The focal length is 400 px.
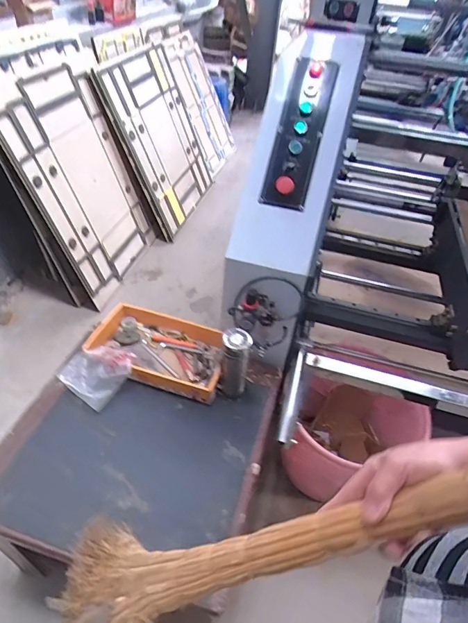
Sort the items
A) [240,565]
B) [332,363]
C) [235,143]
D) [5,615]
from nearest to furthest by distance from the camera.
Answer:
1. [240,565]
2. [332,363]
3. [5,615]
4. [235,143]

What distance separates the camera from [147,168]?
1.919 meters

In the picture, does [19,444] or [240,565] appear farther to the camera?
[19,444]

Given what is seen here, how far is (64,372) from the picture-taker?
1025mm

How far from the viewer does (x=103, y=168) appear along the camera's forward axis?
5.738ft

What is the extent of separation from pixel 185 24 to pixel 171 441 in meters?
2.158

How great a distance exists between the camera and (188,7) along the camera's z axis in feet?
6.766

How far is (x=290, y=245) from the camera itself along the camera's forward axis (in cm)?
94.5

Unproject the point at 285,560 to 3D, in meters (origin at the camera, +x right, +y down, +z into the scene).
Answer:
(0.052, 0.251, 0.398)

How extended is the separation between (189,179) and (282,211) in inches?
55.84

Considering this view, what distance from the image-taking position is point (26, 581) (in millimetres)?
1158

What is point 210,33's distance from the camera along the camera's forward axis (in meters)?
2.233

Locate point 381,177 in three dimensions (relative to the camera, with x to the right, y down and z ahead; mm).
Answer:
(557, -505, 1494)

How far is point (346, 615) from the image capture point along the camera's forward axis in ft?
3.345

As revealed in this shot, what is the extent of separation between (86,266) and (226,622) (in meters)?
1.404

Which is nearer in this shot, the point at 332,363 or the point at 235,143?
the point at 332,363

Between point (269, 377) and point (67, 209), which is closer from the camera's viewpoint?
point (269, 377)

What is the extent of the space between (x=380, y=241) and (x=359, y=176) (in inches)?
15.15

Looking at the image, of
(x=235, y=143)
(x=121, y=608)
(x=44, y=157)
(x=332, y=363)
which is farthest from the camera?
(x=235, y=143)

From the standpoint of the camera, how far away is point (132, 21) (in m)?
1.856

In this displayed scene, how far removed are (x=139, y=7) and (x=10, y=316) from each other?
1.629 m

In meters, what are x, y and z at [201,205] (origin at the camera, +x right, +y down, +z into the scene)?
(-0.194, -0.626, 2.323)

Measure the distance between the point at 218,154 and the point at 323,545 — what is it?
7.898ft
